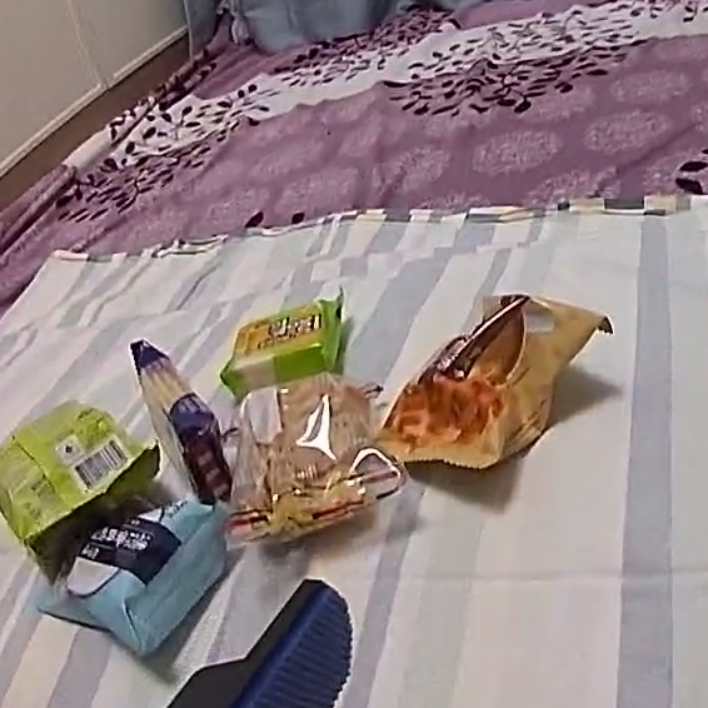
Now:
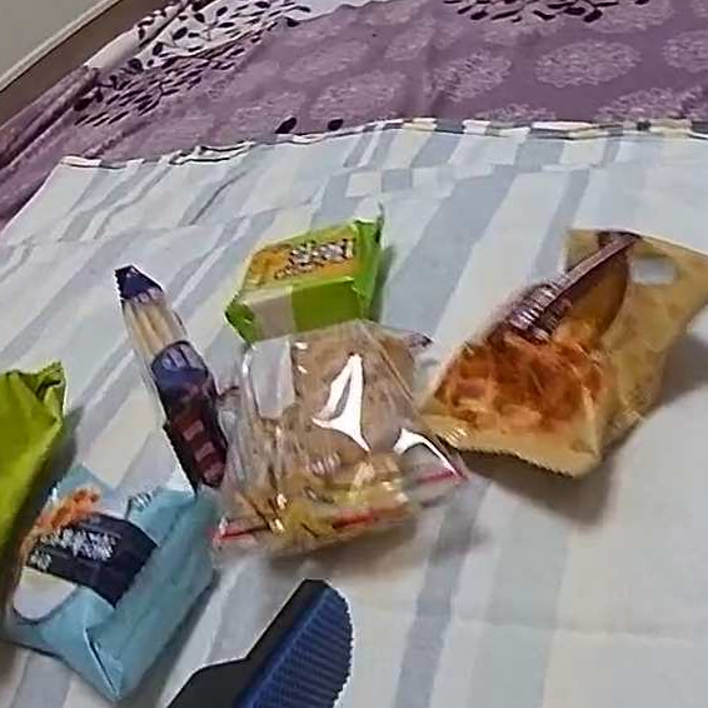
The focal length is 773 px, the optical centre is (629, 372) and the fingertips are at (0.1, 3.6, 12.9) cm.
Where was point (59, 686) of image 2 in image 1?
[103, 649]
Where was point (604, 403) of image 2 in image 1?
[506, 420]
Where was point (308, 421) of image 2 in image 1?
[291, 444]
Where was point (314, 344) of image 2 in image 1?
[294, 390]
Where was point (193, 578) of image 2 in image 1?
[209, 566]
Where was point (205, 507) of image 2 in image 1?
[218, 517]
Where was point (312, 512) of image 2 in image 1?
[296, 505]
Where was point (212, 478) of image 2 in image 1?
[220, 494]
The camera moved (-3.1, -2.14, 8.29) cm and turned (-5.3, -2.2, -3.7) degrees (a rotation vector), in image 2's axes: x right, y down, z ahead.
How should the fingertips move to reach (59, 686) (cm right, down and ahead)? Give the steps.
Match in image 1: (103, 649)
Lens distortion: too large to triangulate
Depth ~ 19.1 cm
Right of the camera ~ -19.3 cm
Down from the camera ~ 10.6 cm
Offset = (right, down, depth) - fingertips = (-19.3, 10.6, 19.1) - (0.1, 3.6, 12.9) = (-19.4, 7.0, 6.2) cm
Would the fingertips close on that exact spot? no
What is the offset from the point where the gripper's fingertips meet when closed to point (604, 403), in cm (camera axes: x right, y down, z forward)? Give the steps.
Match in image 1: (506, 420)
Lens distortion: small
Corrected for the turn = (506, 420) rotated by (5.3, 2.2, 3.7) degrees = (536, 341)
Disparity in x = 536 - 604 = -68 px
Pixels from centre = 536 - 629 = -93 px
Depth = (focal length * move right - pixels from centre * move ahead) / disparity = (773 * (-3.1) - (-93) * 8.29) / (-68) = (-2396.3 - (-770.97)) / (-68) = -1625.33 / (-68) = 23.9 cm
Right of the camera = (x - centre x) * depth / focal length = (604 - 629) * 23.9 / 773 = -0.8 cm
Down from the camera = (y - centre y) * depth / focal length = (403 - 372) * 23.9 / 773 = 1.0 cm
Offset = (right, down, depth) - fingertips = (-0.8, 1.0, 23.9) - (0.1, 3.6, 12.9) = (-0.9, -2.6, 11.0) cm
Would the fingertips close on that exact spot? no
